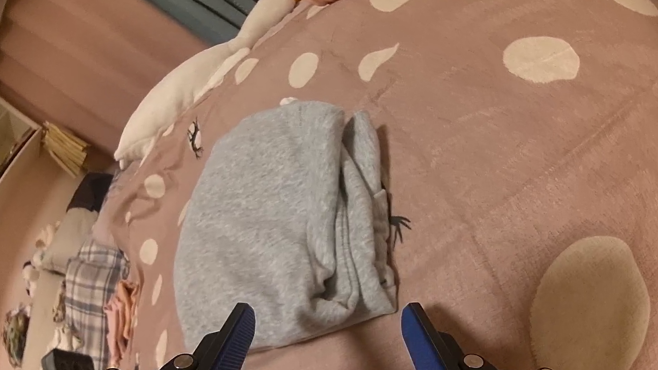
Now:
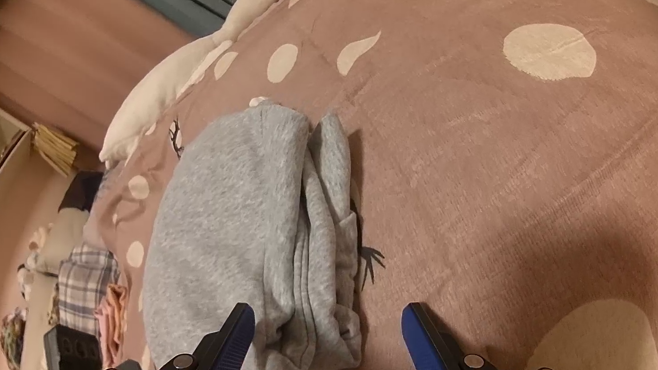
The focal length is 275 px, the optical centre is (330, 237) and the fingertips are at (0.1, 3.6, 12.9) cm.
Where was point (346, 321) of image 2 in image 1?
[383, 272]
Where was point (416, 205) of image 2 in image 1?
[436, 181]
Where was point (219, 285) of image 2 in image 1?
[261, 254]
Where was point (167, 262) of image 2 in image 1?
[204, 239]
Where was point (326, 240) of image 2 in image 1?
[365, 206]
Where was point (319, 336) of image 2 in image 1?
[361, 284]
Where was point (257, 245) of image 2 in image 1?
[298, 218]
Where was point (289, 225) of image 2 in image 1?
[332, 197]
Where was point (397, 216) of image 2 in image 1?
[421, 190]
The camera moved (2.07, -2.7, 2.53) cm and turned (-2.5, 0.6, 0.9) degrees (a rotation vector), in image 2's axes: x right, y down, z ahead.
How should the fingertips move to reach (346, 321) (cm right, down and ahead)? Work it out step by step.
Same point in image 1: (383, 272)
Lens distortion: small
Corrected for the turn = (383, 272) rotated by (2.5, -0.6, -0.9) degrees = (380, 259)
Parallax in y = 259 - 321 = -62 px
Pixels from centre = 259 - 237 = 22 px
Depth = (focal length * move down - pixels from centre * move ahead) / parallax = (275 * (-2.7) - 22 * 2.53) / (-62) = (-742.5 - 55.66) / (-62) = -798.16 / (-62) = 12.9 cm
Right of the camera ~ 0.8 cm
Down from the camera ~ 4.1 cm
From the fingertips = (right, down, depth) - fingertips = (0.8, 4.1, 12.9) - (0.1, 3.6, 12.9) = (0.7, 0.5, 0.0) cm
Between the fingers? yes
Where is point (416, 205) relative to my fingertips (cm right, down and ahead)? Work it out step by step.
Same point in image 1: (436, 181)
Lens distortion: too large to triangulate
Depth by eye ~ 13.4 cm
Right of the camera ~ 4.4 cm
Down from the camera ~ -1.6 cm
From the fingertips = (right, down, depth) - fingertips = (4.4, -1.6, 13.4) - (0.1, 3.6, 12.9) = (4.3, -5.2, 0.5) cm
Between the fingers? no
